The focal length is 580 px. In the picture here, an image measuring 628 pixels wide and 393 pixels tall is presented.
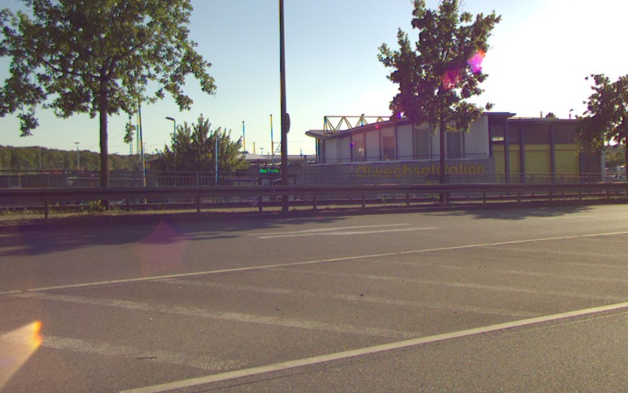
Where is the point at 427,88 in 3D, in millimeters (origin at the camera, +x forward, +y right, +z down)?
(20470, 4009, -3689)

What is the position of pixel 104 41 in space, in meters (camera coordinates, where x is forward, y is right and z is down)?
(12.88, -4.77, -3.39)

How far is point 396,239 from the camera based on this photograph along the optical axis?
1145 centimetres

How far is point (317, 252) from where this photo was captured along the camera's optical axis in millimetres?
9660

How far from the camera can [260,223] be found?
44.2 feet

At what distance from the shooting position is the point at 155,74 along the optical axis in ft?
52.4

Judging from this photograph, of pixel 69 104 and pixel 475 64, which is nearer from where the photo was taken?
pixel 69 104

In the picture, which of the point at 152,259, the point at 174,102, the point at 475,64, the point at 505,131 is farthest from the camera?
the point at 505,131

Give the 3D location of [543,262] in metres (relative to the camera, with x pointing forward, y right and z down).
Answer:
(9.17, 3.56, 0.99)

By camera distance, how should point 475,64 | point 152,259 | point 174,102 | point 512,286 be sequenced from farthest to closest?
point 475,64, point 174,102, point 152,259, point 512,286

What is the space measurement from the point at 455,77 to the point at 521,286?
51.1ft

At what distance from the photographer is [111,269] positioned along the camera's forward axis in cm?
768

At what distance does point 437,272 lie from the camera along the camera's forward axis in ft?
26.7

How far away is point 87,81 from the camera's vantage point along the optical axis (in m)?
15.2

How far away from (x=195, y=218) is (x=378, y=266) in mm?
7358

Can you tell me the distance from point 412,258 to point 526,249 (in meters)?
2.53

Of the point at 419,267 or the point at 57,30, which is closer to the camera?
the point at 419,267

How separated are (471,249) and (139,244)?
5885mm

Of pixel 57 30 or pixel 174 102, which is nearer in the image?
pixel 57 30

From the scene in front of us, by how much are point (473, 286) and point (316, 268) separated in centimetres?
216

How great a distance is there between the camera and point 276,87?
1756 centimetres

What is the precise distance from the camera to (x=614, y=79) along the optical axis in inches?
1082

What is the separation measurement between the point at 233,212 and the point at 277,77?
4455 mm
